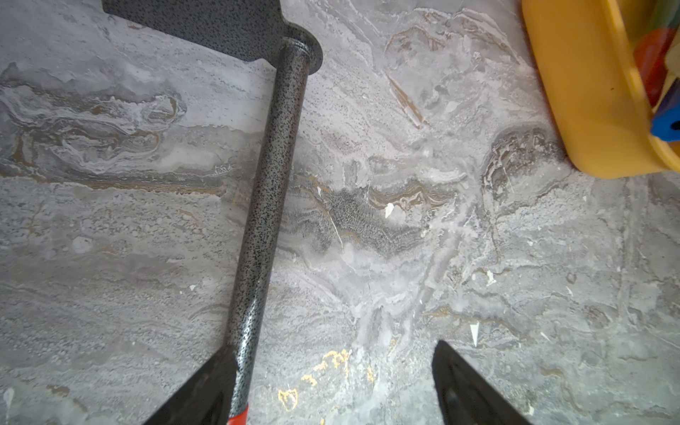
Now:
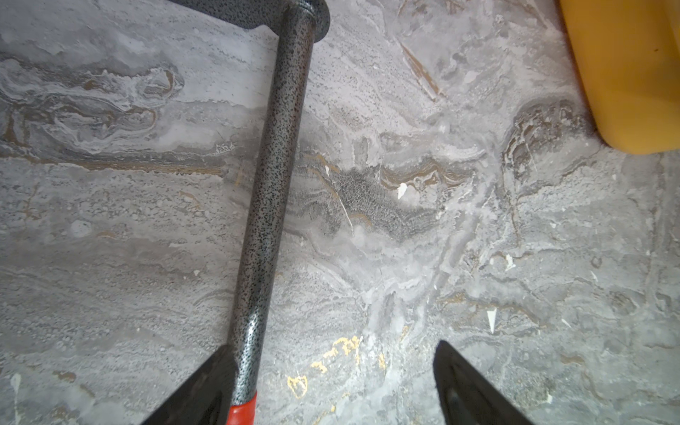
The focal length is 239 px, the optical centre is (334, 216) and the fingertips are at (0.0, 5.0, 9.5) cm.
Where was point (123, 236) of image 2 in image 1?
[123, 252]
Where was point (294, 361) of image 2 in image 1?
[285, 374]
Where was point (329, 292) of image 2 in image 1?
[319, 306]
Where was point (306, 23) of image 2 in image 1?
[301, 60]
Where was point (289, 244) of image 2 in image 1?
[283, 260]
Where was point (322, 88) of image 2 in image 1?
[315, 115]
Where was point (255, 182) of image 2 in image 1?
[251, 202]
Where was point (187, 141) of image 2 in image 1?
[188, 163]
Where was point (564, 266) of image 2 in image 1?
[541, 282]
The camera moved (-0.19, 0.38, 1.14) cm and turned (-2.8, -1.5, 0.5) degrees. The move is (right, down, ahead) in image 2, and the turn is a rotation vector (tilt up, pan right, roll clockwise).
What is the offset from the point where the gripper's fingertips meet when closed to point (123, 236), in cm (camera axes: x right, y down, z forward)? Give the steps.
In image 1: (123, 252)
Lens distortion: small
Corrected for the turn = (123, 252) rotated by (2.8, 1.5, -0.5) degrees = (135, 241)
Disparity in x = 135 - 123 = 12 px
Pixels from centre = 135 - 334 = -199 px
Depth = (focal length * move right - pixels from centre * move ahead) / disparity = (239 * (-0.19) - (-199) * 1.14) / 12 = (-45.41 - (-226.86)) / 12 = 181.45 / 12 = 15.1 cm
Right of the camera = (x - centre x) * depth / focal length = (123 - 334) * 15.1 / 239 = -13.3 cm
Down from the camera = (y - centre y) * depth / focal length = (236 - 216) * 15.1 / 239 = 1.3 cm
From the fingertips = (right, down, depth) - fingertips = (-13.3, 1.3, 15.1) - (0.0, 5.0, 9.5) = (-13.3, -3.7, 5.6) cm
Is that point where the fingertips would close? no
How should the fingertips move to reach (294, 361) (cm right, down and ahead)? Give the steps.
In image 1: (285, 374)
Lens distortion: small
Corrected for the turn = (285, 374) rotated by (2.8, 1.5, -0.5) degrees = (294, 357)
Disparity in y = 357 - 361 = -4 px, too small to triangulate
Depth by eye ~ 16.7 cm
Right of the camera ~ -2.8 cm
Down from the camera ~ 9.5 cm
From the fingertips = (right, down, depth) - fingertips = (-2.8, 9.5, 16.7) - (0.0, 5.0, 9.5) = (-2.8, 4.5, 7.2) cm
Is that point where the fingertips would close? no
